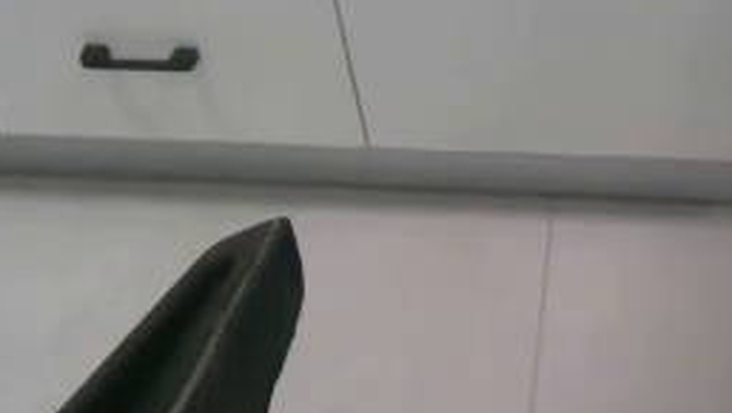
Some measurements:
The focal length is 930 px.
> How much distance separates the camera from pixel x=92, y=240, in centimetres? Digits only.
103.8
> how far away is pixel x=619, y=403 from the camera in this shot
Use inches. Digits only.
31.7
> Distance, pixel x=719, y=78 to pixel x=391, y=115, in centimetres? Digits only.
29.8
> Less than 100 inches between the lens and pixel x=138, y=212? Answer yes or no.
yes
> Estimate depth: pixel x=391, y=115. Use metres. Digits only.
0.887
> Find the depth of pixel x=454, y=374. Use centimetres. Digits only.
85.4
